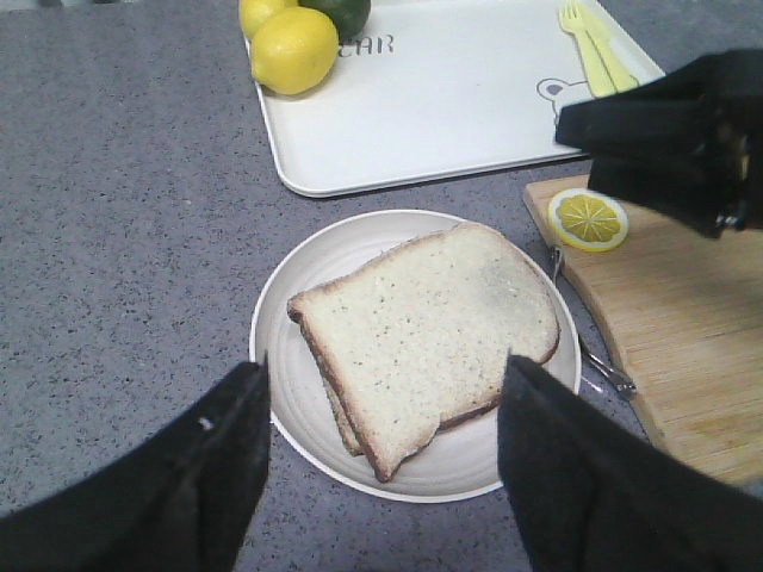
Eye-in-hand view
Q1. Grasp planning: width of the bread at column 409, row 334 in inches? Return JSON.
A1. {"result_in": 5.9}

